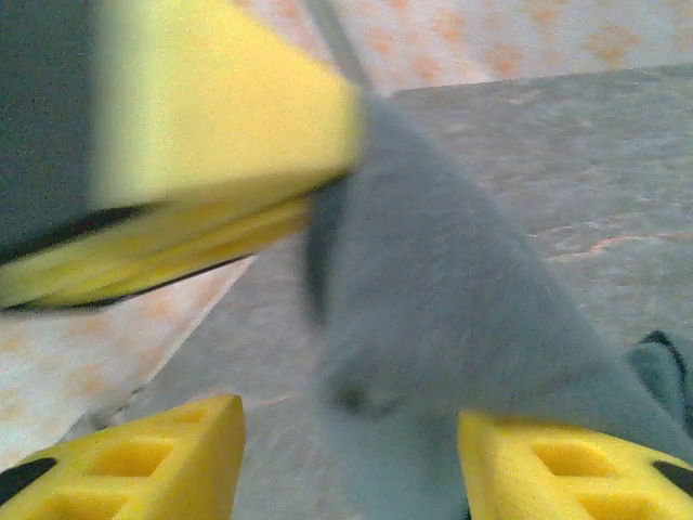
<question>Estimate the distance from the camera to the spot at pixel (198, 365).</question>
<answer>Around 55.8 centimetres</answer>
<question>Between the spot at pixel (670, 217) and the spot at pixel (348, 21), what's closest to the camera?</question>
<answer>The spot at pixel (670, 217)</answer>
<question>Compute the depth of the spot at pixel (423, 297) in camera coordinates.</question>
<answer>Around 8.1 centimetres</answer>
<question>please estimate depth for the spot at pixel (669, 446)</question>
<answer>Around 7.8 centimetres</answer>
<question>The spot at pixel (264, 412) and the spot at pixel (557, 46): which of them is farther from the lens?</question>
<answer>The spot at pixel (557, 46)</answer>
